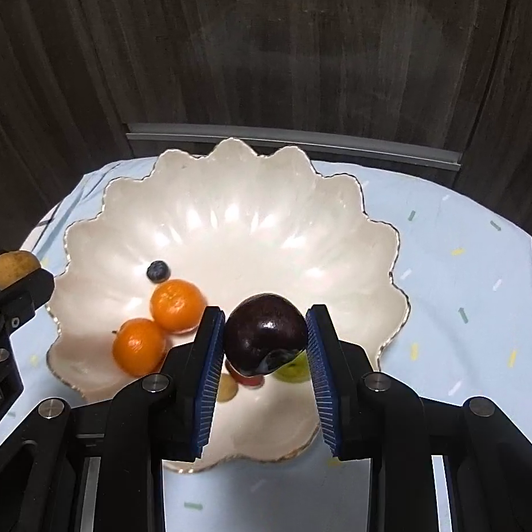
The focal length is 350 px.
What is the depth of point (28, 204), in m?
0.805
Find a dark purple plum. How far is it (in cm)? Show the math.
Pixel: (266, 333)
Edges: (236, 307), (283, 366)
Size in pixels = sqrt((283 - 236)^2 + (366 - 307)^2) = 75 px
Real size: about 2.5 cm
Distance = focal length * real size / size in pixels = 350 * 2.5 / 75 = 11.7 cm
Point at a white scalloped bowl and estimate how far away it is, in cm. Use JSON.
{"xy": [237, 206], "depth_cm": 34.5}
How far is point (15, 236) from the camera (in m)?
0.768
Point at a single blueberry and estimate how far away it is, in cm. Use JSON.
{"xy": [157, 270], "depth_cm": 31.2}
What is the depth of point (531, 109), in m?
0.380
